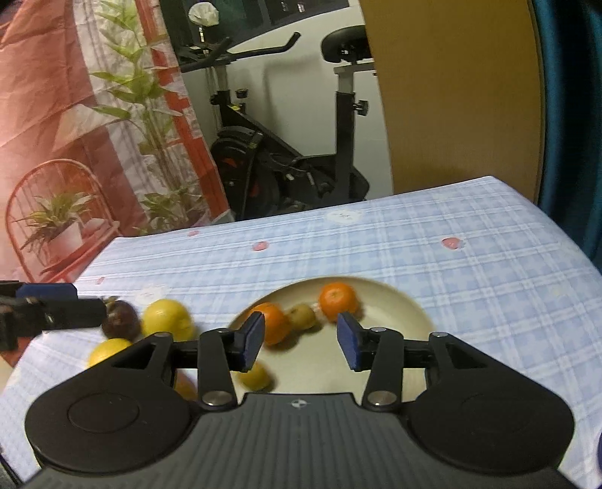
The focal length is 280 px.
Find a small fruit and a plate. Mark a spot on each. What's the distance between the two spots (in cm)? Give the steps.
Small fruit: pixel (303, 315), depth ~ 24.9 cm
Plate: pixel (406, 300), depth ~ 22.7 cm
Offset across the image ~ 9.1 cm
Depth offset = 24.9 - 22.7 = 2.2 cm
Total distance = sqrt(offset across the image**2 + depth offset**2) = sqrt(9.1**2 + 2.2**2) = 9.4 cm
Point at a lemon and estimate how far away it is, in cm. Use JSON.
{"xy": [165, 318], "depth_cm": 25.6}
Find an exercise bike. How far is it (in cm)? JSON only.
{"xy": [286, 165], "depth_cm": 85.9}
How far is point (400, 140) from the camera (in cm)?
49.3
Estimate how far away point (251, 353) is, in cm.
9.9
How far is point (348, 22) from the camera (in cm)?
84.6
